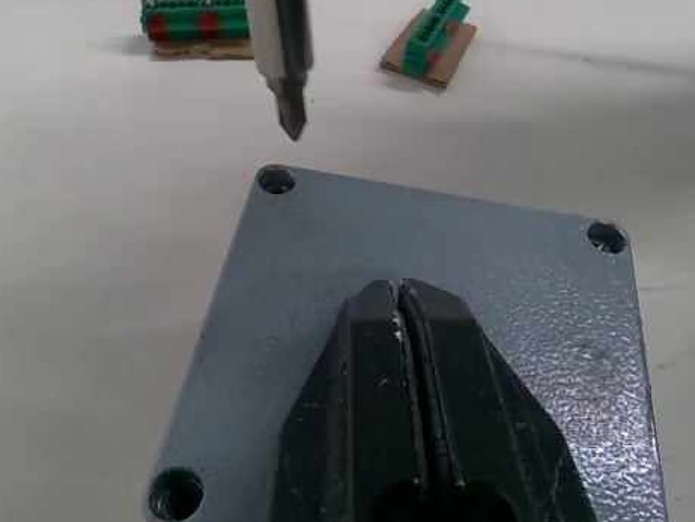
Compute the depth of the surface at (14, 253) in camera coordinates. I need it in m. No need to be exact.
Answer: 0.16 m from the camera.
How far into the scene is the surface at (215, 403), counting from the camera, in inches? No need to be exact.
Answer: It's 4 in away.
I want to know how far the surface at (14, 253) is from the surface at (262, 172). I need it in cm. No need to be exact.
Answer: I'd say 9 cm.
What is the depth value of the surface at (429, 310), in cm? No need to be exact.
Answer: It's roughly 9 cm from the lens.
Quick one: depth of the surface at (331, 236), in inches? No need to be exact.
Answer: About 4 in.
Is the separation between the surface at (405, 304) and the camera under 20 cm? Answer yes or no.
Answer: Yes
